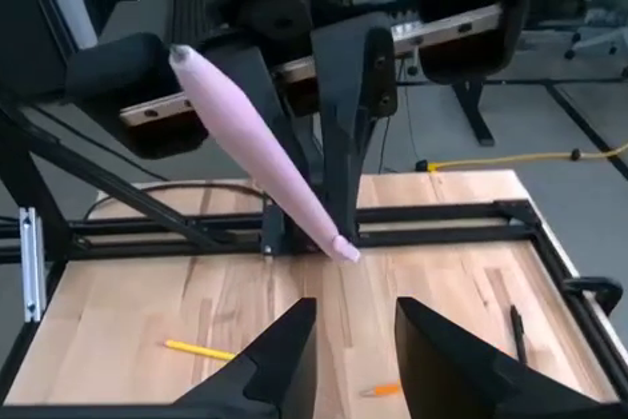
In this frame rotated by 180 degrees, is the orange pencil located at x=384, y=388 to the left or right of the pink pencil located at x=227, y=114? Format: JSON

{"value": "left"}

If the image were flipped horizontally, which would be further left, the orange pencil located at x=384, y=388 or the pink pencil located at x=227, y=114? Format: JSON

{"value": "the orange pencil"}

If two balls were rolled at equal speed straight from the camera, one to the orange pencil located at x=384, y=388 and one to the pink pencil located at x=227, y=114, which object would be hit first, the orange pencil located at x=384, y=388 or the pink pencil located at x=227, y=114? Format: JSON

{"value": "the pink pencil"}

